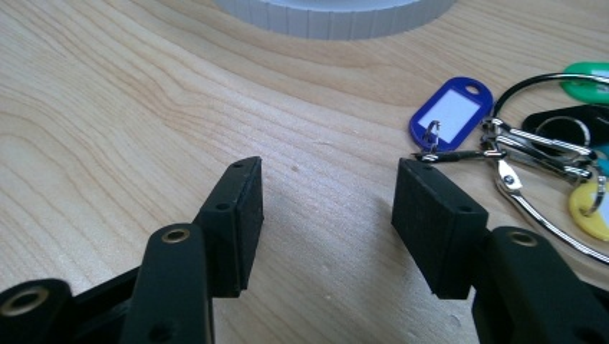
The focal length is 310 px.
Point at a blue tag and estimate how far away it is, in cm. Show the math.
Location: (460, 103)
Edges: (431, 97), (470, 133)
Apparent span = √((470 - 431)² + (133 - 97)²) = 53 px
Actual span ≈ 2.2 cm
Depth = focal length × actual span / apparent span = 310 × 2.2 / 53 = 12.9 cm
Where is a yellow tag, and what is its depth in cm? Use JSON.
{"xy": [592, 224], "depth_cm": 10.6}
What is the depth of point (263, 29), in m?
0.157
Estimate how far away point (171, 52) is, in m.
0.149
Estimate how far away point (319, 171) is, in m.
0.119
